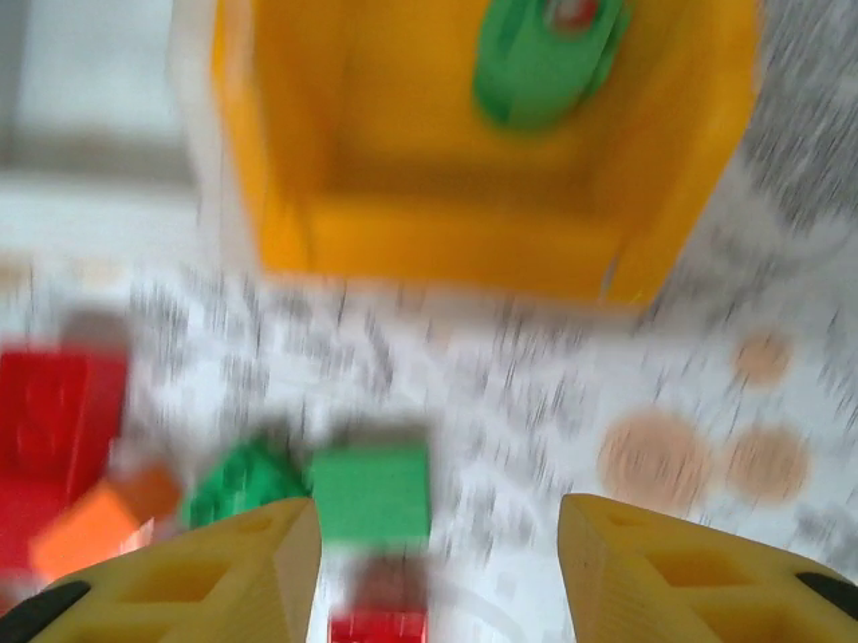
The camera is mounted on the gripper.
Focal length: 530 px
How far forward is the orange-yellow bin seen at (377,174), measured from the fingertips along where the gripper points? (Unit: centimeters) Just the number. 12.6
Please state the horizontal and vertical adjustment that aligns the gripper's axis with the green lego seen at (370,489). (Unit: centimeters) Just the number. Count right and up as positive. [-2.1, -5.3]
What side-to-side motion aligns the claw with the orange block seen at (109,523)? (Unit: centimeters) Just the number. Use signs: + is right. -10.1
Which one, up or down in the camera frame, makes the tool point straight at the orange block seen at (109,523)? down
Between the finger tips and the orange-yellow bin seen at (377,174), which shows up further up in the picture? the orange-yellow bin seen at (377,174)
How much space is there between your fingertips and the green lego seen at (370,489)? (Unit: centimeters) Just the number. 8.6
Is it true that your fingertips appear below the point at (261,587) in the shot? no
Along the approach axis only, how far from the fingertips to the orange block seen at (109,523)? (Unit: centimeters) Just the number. 4.9
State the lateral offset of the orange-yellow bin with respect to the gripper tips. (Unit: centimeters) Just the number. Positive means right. -2.0
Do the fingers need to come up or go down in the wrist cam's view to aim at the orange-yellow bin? up
